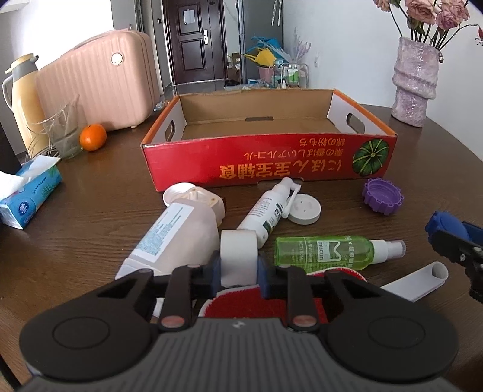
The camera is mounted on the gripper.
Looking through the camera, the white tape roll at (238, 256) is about 13.8 cm away.
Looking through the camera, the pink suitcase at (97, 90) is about 38.3 cm away.
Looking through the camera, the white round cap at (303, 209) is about 23.6 cm away.
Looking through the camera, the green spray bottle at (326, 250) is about 16.9 cm away.
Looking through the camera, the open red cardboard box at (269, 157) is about 25.4 cm away.
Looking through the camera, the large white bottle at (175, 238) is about 14.3 cm away.
